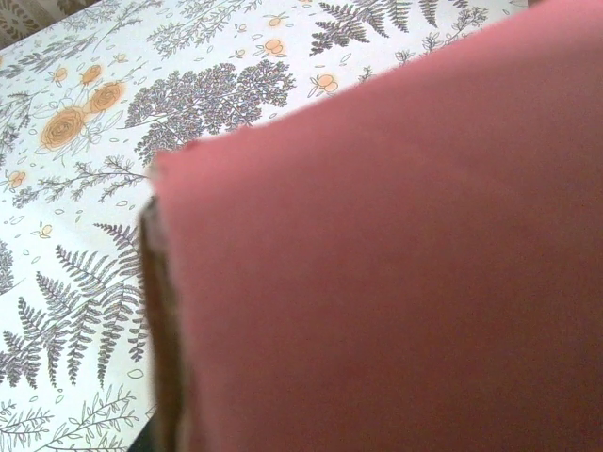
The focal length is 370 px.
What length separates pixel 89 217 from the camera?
24.3 centimetres

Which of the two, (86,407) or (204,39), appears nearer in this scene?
(86,407)

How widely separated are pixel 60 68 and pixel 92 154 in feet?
0.414

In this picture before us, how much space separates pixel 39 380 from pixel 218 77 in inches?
8.76

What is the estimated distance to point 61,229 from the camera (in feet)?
0.805

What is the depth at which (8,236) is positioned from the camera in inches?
10.07

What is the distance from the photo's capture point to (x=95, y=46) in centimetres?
32.8

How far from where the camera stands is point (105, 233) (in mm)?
234

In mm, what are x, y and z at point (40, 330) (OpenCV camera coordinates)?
(-157, 62, 216)

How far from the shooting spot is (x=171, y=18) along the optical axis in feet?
1.036

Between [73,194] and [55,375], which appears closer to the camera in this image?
[55,375]

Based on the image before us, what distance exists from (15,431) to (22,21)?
390 millimetres

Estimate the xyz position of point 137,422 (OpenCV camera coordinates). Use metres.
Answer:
(-0.082, 0.096, 0.179)

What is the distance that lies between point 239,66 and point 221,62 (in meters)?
0.017

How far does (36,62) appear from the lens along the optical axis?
0.343 metres

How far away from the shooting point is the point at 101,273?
0.727 ft

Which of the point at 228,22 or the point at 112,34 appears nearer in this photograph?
the point at 228,22

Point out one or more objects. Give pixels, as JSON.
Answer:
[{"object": "paper box", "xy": [396, 264]}]
